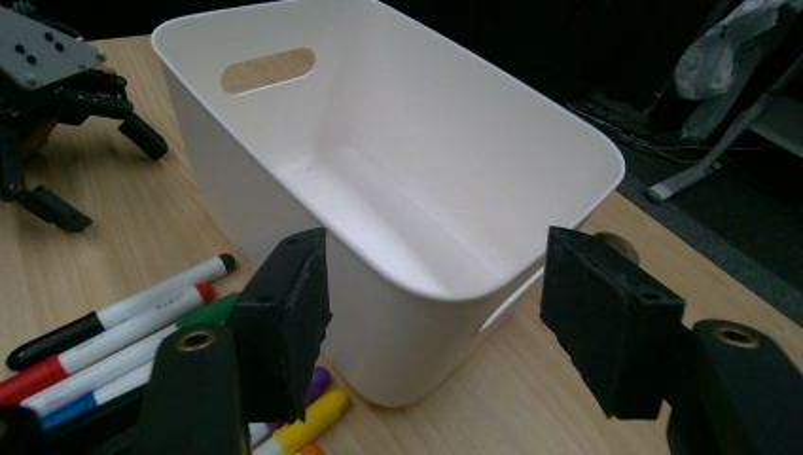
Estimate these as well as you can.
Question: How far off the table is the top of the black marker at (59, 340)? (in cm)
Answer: 1.7 cm

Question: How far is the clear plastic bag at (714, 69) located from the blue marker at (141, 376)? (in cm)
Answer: 158.6 cm

